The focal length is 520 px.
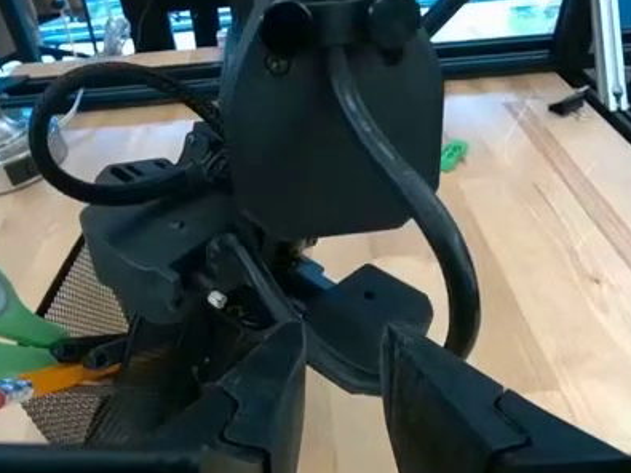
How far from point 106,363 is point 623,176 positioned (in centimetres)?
47.4

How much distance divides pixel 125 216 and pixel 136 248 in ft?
0.061

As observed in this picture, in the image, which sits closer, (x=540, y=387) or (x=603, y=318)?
(x=540, y=387)

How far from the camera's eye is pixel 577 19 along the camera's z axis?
0.619m

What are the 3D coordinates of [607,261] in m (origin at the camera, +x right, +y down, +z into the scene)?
(0.222, 0.019, 0.401)

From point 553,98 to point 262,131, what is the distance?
56.6 cm

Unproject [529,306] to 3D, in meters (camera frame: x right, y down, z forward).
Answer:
(0.151, 0.049, 0.369)

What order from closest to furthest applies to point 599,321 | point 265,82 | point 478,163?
1. point 265,82
2. point 599,321
3. point 478,163

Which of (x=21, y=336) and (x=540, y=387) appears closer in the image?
(x=21, y=336)

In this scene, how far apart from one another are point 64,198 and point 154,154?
0.342 ft

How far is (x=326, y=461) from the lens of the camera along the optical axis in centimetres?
28.5

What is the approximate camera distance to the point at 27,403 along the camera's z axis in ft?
0.727

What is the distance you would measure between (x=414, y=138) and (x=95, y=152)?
0.496m

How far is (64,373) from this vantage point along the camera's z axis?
203 mm

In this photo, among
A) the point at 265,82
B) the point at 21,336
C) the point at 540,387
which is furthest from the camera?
the point at 540,387

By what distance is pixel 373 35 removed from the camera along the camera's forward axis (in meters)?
0.131

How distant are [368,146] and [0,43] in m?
2.697

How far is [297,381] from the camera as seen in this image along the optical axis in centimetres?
8.4

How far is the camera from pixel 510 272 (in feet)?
1.298

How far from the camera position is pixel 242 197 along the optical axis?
14.8cm

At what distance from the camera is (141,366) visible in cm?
24.0

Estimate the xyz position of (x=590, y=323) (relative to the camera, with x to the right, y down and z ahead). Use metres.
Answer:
(0.186, 0.059, 0.355)

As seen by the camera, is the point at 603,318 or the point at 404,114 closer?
the point at 404,114
